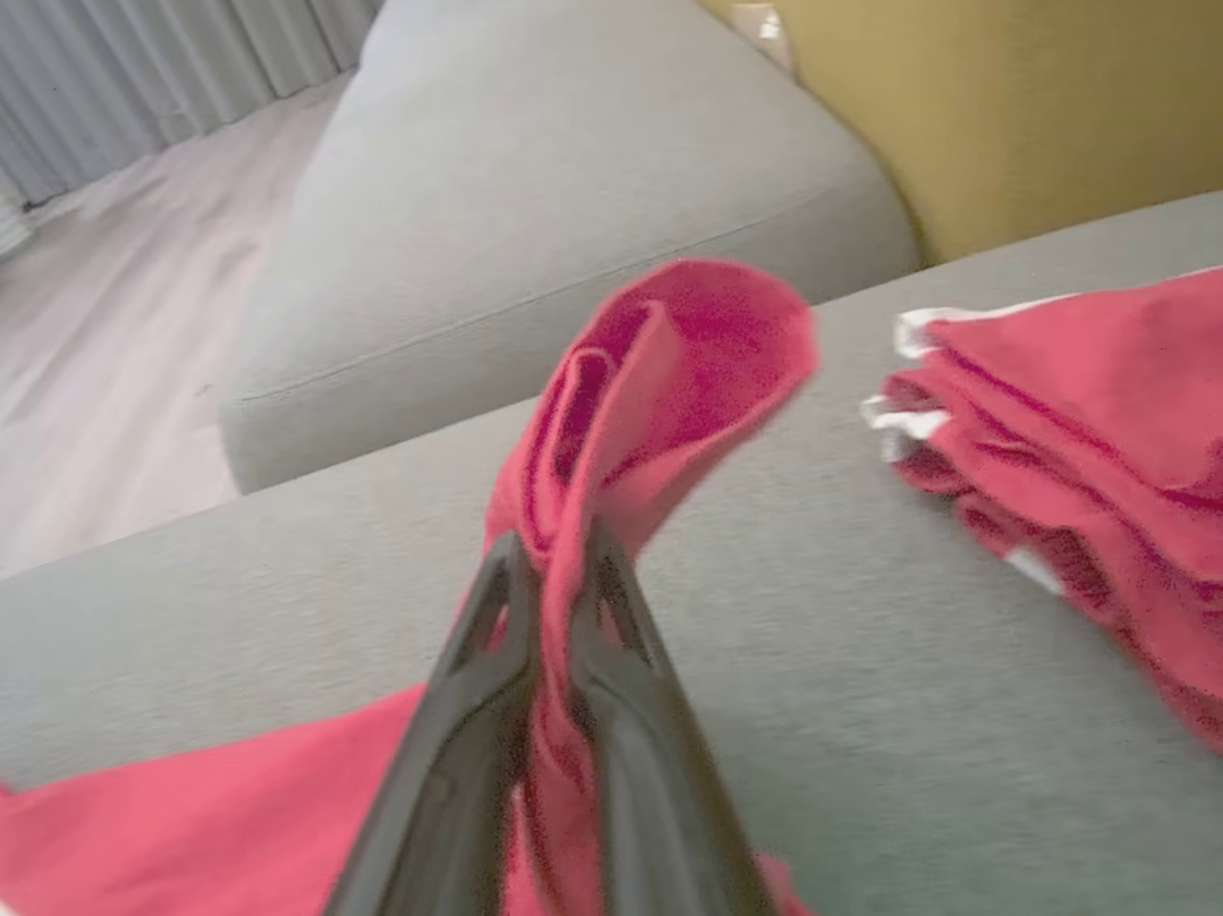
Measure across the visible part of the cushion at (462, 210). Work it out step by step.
Actual size ≈ 49.2 cm
Endpoints: (259, 278), (805, 96)
Apparent size = sqrt((805 - 259)^2 + (278 - 96)^2) = 576 px
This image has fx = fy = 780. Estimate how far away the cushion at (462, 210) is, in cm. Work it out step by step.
Depth = focal length * actual size / apparent size = 780 * 49.2 / 576 = 66.6 cm
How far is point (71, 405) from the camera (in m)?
1.63
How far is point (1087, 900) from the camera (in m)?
0.17
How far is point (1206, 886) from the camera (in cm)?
16.0
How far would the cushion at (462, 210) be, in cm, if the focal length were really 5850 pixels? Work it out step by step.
Depth = focal length * actual size / apparent size = 5850 * 49.2 / 576 = 499.7 cm
